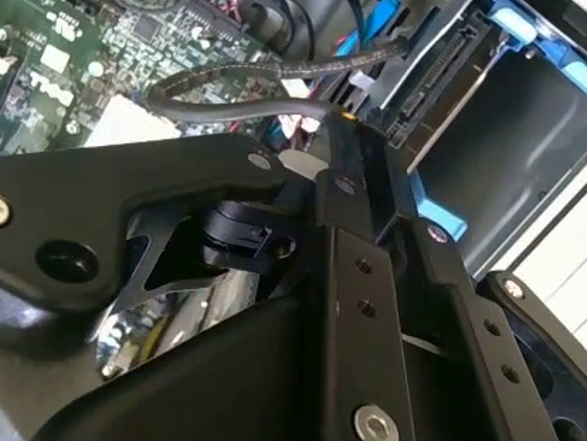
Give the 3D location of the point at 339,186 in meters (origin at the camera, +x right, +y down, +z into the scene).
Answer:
(0.010, -0.008, 0.124)

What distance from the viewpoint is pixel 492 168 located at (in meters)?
0.252

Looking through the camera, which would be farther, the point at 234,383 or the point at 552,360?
the point at 552,360

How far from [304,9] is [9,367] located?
11.27 inches

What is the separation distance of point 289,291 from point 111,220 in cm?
3.4

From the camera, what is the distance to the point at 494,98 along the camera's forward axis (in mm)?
286

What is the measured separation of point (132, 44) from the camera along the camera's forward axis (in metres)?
0.323

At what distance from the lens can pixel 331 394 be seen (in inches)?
2.70

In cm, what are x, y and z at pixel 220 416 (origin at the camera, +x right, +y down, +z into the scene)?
(-0.9, 2.3, 6.9)

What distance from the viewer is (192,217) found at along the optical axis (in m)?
0.106

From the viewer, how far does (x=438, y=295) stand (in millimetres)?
103

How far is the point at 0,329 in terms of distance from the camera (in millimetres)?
69

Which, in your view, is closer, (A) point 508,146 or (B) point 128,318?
(A) point 508,146

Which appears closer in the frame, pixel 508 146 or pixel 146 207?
pixel 146 207

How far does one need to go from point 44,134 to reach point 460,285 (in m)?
0.313

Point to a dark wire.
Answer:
(240, 109)

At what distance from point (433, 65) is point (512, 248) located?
0.075m

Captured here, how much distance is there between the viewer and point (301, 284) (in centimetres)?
9.6
